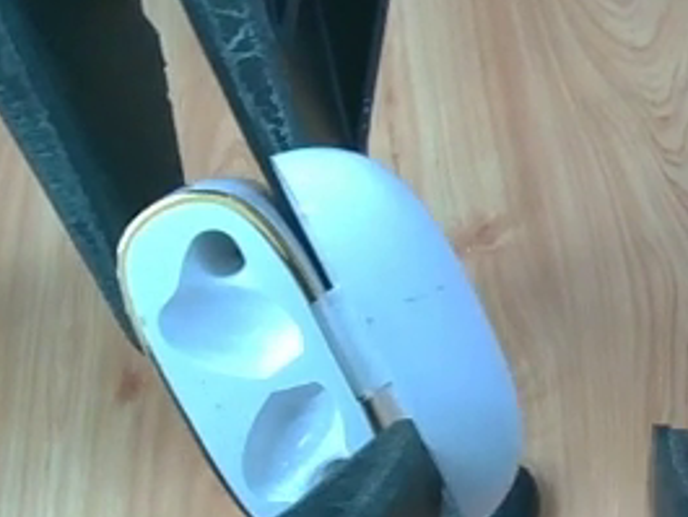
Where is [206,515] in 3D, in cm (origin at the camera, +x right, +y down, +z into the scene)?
(-5.4, 10.6, 47.7)

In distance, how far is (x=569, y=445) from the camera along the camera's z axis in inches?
16.49

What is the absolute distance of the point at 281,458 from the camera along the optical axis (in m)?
0.15

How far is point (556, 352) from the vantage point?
443mm

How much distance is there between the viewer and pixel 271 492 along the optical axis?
153mm

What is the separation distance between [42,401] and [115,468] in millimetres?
61

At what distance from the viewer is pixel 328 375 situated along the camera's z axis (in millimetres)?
146

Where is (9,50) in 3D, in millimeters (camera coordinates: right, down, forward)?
(-42, -27, 158)

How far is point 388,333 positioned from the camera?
0.458ft

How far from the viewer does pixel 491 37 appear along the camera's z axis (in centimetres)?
55.2

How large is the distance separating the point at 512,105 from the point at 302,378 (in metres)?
0.40

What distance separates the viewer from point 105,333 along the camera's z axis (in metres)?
0.56

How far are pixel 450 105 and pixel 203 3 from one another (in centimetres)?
39.8

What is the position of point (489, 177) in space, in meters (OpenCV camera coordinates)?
(0.067, -0.036, 0.505)

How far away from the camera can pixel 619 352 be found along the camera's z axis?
43.0 centimetres

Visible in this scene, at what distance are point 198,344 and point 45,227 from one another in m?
0.48

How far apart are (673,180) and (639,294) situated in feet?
0.19
